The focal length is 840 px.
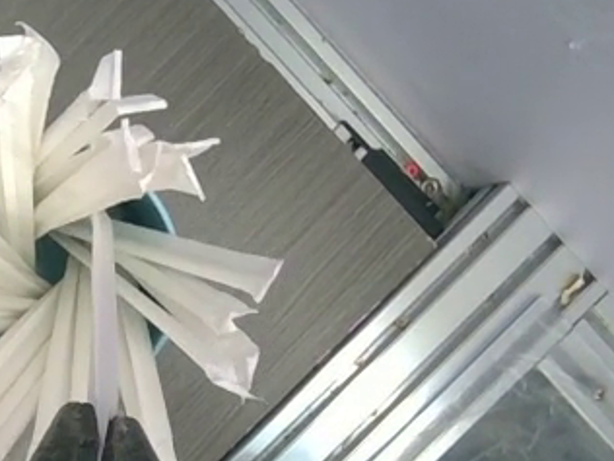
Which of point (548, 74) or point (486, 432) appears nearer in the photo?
point (548, 74)

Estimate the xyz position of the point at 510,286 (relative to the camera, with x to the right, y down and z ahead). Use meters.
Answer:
(0.115, 0.035, 0.529)

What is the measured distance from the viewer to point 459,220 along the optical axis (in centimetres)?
53.9

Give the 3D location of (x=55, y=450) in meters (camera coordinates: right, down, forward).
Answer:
(-0.035, 0.031, 0.111)

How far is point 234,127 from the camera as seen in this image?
18.97 inches

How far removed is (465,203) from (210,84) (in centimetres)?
18.8

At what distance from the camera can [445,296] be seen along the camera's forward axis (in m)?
0.516

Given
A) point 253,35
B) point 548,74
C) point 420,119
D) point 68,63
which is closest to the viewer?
point 548,74

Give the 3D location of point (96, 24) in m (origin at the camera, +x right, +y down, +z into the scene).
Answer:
(-0.115, -0.113, 0.461)

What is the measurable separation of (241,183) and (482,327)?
165mm

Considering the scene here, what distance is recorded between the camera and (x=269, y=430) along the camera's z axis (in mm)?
485

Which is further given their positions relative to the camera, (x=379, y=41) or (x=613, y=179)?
(x=379, y=41)

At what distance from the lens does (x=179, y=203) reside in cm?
47.1

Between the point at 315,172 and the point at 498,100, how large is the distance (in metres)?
0.100

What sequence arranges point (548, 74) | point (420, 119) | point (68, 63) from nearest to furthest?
1. point (548, 74)
2. point (68, 63)
3. point (420, 119)

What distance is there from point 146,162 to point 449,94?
31.8 cm

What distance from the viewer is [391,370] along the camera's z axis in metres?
0.507

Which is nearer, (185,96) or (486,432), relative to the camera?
(185,96)

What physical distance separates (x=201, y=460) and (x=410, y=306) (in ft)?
0.496

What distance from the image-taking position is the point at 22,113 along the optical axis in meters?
0.214

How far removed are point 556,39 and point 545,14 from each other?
0.043 feet

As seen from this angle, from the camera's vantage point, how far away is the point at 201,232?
18.70 inches

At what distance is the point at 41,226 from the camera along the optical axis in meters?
0.209
